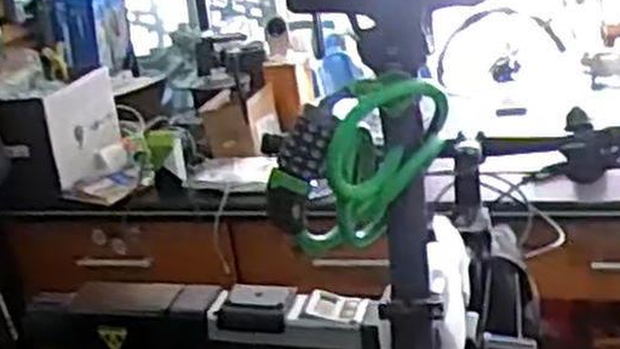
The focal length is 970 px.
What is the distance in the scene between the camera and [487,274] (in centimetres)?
116.8

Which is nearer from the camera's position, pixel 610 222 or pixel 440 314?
pixel 440 314

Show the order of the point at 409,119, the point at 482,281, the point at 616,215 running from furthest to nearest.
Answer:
the point at 616,215 > the point at 482,281 > the point at 409,119

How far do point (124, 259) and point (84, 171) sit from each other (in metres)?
0.29

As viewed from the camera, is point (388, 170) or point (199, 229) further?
point (199, 229)

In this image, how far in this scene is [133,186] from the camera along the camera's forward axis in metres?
2.51

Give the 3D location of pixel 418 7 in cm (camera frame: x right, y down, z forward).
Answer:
(8.0, -12.2, 70.4)

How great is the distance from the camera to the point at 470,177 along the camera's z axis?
1363mm

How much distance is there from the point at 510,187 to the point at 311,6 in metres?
0.83

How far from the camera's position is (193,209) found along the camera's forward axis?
2.43m

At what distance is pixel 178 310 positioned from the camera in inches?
36.02

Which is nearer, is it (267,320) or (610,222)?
(267,320)

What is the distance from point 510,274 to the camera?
1177 mm

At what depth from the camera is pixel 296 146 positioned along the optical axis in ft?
2.19

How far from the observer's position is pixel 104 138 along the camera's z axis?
274.2cm

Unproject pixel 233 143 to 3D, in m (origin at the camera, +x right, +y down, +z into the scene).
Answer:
(-0.203, -0.082, 2.577)

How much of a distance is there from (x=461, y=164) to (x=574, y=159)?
24.0 cm

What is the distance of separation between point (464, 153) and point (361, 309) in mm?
509

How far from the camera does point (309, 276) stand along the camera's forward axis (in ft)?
7.47

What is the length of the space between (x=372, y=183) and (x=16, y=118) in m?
2.09

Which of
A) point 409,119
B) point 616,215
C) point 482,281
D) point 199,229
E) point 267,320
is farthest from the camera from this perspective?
point 199,229

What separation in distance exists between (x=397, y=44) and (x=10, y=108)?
2080 millimetres

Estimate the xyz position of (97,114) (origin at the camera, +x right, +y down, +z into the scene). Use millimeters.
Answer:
(-599, -170, 2757)
